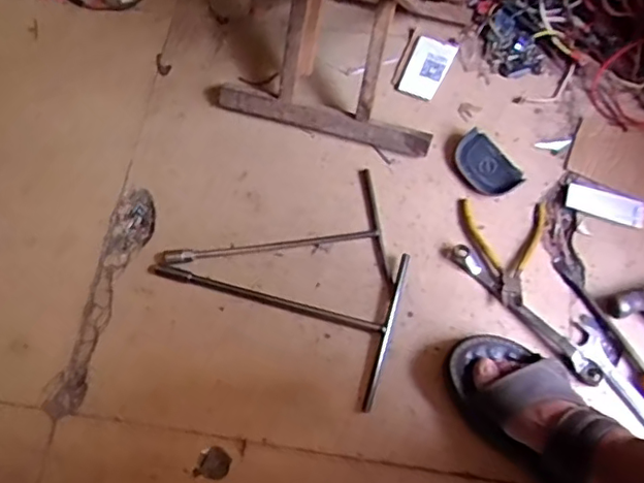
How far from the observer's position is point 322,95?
882mm

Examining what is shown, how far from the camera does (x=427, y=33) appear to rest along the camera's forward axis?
0.931 meters

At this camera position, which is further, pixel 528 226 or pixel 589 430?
pixel 528 226

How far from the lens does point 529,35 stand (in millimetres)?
933

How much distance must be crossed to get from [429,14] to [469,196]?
0.303 metres

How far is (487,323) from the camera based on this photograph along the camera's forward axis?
2.515 feet

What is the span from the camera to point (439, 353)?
0.747m

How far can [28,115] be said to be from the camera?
2.791ft

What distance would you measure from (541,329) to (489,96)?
35.2cm

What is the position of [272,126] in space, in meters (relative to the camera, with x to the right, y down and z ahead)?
(-0.068, -0.160, 0.844)

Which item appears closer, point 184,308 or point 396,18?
point 184,308

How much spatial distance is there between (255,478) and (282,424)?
6.6 cm

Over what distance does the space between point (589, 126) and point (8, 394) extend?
0.867 meters

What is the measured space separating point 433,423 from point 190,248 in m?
0.374

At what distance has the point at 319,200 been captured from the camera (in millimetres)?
806

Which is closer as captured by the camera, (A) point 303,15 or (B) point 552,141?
(A) point 303,15

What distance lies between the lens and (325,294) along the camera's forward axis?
76.8cm

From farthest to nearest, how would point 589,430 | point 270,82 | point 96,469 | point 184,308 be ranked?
1. point 270,82
2. point 184,308
3. point 96,469
4. point 589,430

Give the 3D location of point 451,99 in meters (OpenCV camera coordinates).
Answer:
(0.189, -0.207, 0.887)

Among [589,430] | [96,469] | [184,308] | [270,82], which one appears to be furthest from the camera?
[270,82]

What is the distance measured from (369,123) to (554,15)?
0.371 m

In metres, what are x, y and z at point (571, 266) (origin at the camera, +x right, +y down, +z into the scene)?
(0.327, 0.033, 0.799)

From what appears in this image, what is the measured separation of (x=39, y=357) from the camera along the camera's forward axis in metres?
0.760
